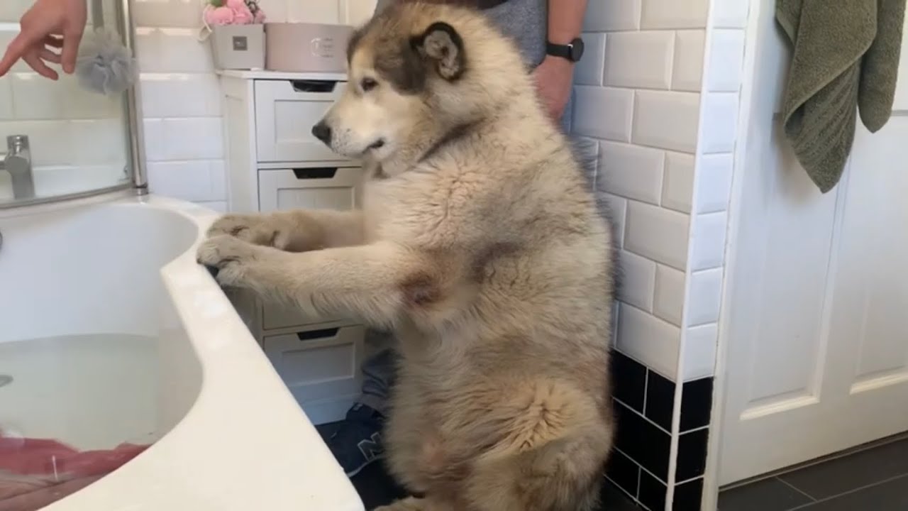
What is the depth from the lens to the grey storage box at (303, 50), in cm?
210.4
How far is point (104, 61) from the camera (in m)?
1.982
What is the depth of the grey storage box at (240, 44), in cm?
213.3
